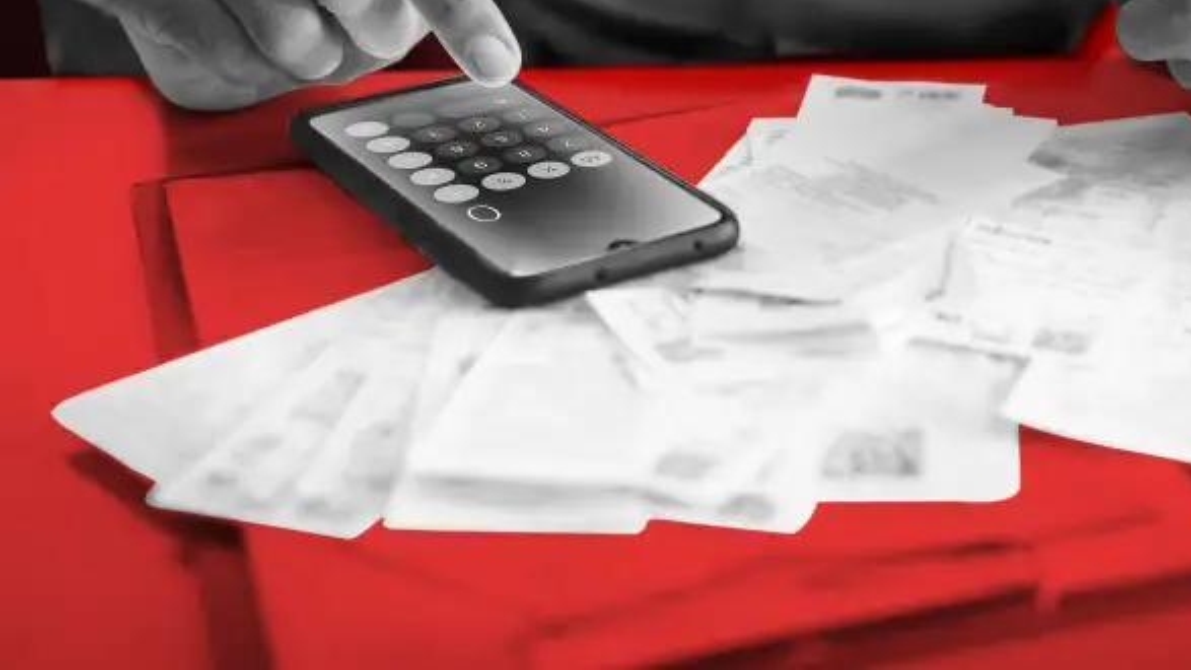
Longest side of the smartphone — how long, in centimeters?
14.4 cm
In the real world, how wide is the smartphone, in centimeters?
6.6 cm
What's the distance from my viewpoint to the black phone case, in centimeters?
71.2 cm
